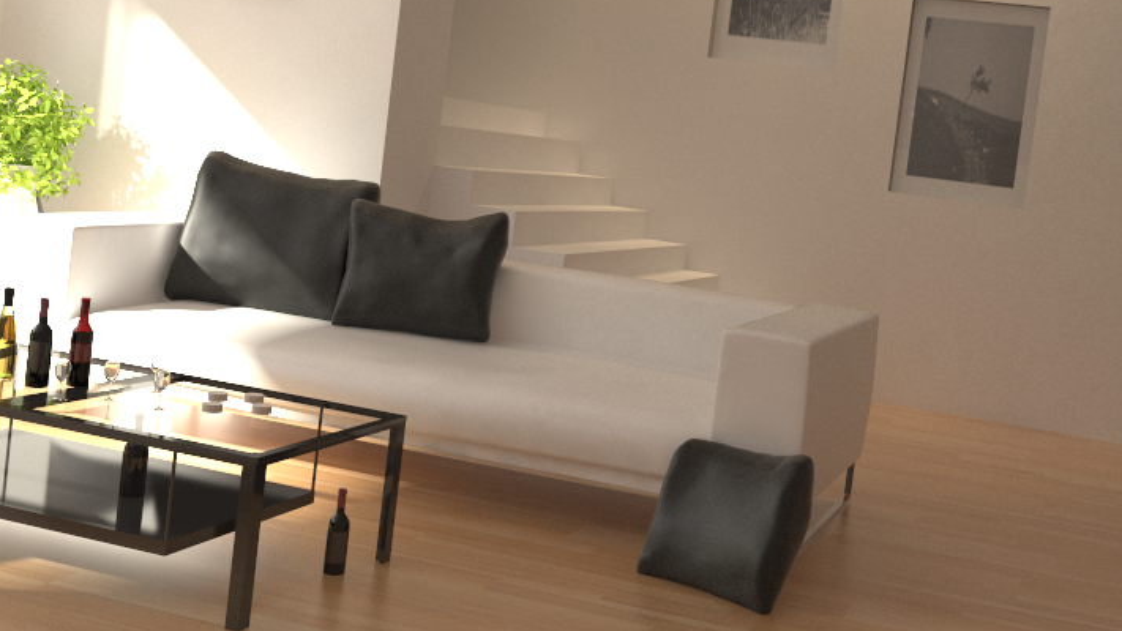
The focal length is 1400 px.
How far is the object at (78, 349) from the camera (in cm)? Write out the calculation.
Endpoints: (85, 296), (77, 388)
Real span ≈ 25.5 cm
Span in the image = √((85 - 77)² + (388 - 296)²) = 92 px
Depth = focal length × real span / span in the image = 1400 × 25.5 / 92 = 388.0 cm
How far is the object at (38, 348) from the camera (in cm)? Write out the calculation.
Endpoints: (45, 297), (37, 387)
Real span ≈ 24.7 cm
Span in the image = √((45 - 37)² + (387 - 297)²) = 90 px
Depth = focal length × real span / span in the image = 1400 × 24.7 / 90 = 384.2 cm
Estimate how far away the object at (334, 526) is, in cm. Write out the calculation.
Endpoints: (343, 487), (332, 575)
Real span ≈ 24.6 cm
Span in the image = √((343 - 332)² + (575 - 487)²) = 89 px
Depth = focal length × real span / span in the image = 1400 × 24.6 / 89 = 387.0 cm
